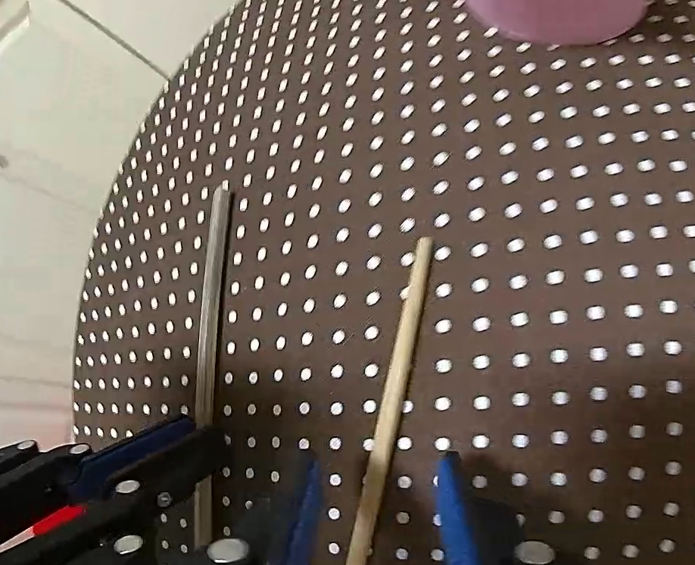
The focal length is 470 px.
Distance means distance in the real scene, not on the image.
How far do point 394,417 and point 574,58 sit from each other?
0.139 m

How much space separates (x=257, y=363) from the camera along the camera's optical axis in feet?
0.517

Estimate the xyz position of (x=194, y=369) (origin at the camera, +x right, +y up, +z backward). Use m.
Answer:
(-0.058, -0.032, -0.169)

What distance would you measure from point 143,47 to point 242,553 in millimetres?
1211

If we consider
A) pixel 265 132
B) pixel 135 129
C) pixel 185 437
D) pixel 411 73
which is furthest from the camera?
pixel 135 129

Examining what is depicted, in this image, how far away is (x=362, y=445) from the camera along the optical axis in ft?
0.443

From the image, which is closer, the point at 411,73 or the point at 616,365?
the point at 616,365

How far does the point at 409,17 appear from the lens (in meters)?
0.175

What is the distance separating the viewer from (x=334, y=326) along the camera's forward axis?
0.489 feet

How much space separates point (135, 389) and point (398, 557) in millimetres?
127

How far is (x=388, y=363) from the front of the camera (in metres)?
0.138

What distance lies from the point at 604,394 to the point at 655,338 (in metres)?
0.022

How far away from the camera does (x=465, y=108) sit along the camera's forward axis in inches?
5.96

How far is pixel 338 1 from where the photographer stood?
0.196m

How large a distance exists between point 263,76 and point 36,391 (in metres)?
1.053

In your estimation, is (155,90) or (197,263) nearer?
(197,263)

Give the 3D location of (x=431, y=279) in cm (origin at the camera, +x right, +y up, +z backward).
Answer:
(2.5, 0.1, -14.0)

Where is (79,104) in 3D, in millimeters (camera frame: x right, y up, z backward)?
(-621, 433, -906)

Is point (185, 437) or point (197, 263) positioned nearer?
point (185, 437)

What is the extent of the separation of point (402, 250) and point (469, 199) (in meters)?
0.027

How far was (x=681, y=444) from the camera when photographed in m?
0.097

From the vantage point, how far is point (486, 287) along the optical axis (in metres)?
0.132

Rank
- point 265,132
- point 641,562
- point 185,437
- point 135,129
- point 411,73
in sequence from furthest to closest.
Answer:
point 135,129
point 265,132
point 411,73
point 185,437
point 641,562
